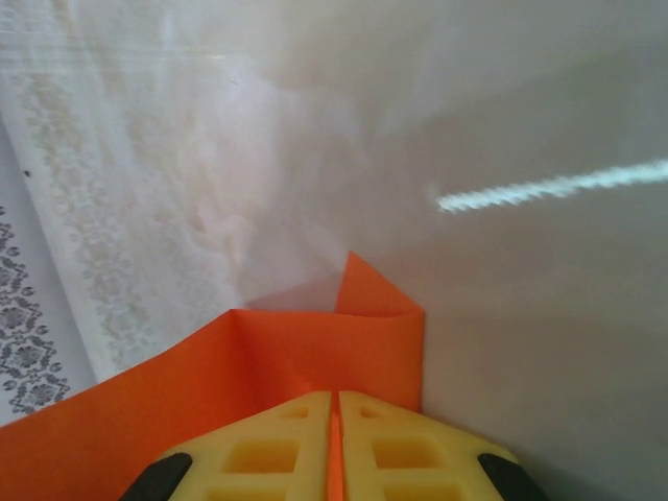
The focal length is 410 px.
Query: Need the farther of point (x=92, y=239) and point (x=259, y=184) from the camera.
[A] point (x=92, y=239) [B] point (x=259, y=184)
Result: [A]
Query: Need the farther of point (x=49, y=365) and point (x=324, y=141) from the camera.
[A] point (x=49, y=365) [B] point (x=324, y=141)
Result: [A]
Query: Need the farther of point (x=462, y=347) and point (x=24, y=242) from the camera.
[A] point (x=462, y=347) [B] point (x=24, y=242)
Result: [B]
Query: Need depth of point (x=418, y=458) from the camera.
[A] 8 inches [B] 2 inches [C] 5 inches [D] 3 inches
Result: [D]
